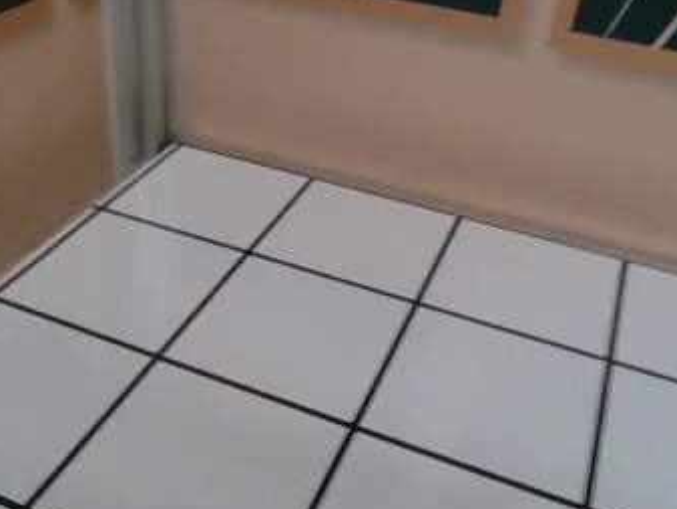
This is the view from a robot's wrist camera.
[request] What's the straight distance from the point at 324,351 over to the point at 593,334? (in centimetres)
[reply] 14.3 cm
[request] Work out how far the point at 653,351 is from the camera's viewpoint. (in centimetres)
[reply] 41.5 cm
[request] Along the viewing direction, how far away is the point at 593,334? (in centimetres)
[reply] 42.2 cm
[request] For this image, determine the depth of the point at 87,332. (in centimetres)
[reply] 38.3 cm
[request] Give an estimate of the distance between the point at 432,264 and the point at 59,262. (in centimetres)
[reply] 21.0 cm
[request] Tell me the distance from the viewpoint to the point at 324,351. (in centimetres)
[reply] 38.9 cm
